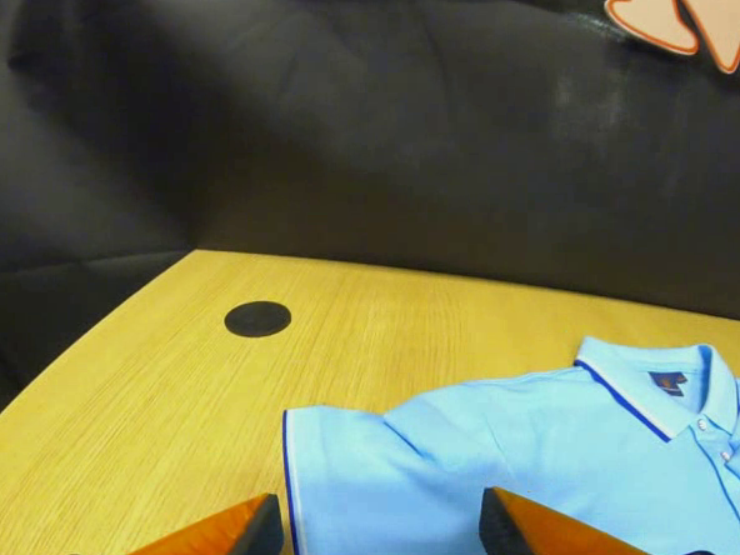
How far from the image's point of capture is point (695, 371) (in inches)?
9.91

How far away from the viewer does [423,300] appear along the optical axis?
0.335 metres

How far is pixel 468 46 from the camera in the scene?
0.291m

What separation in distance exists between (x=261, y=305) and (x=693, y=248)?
451 mm

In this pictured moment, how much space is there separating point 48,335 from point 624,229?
75.0 cm

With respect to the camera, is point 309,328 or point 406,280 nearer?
point 309,328

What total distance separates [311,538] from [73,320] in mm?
503

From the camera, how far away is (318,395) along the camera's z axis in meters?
0.212

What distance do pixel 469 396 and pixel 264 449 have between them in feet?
0.384

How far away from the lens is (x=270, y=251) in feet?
1.363

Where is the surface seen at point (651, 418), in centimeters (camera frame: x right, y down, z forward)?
(18.6, 9.7, 19.9)

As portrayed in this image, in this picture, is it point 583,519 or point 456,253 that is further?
point 456,253

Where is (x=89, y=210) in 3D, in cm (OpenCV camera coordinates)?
(-33.2, -10.4, 38.7)

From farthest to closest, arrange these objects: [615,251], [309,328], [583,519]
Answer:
1. [615,251]
2. [309,328]
3. [583,519]

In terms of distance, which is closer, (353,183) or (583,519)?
(583,519)

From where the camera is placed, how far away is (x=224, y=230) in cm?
40.9

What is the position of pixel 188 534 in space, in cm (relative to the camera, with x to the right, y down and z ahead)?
(-6.0, 8.9, 9.2)

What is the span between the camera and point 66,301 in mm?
432

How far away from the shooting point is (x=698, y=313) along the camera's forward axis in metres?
0.380

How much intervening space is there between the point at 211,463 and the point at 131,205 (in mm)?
362

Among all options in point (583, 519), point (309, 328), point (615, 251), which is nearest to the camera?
point (583, 519)

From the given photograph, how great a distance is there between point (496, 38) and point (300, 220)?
0.275 meters

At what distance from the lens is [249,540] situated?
3.70 inches
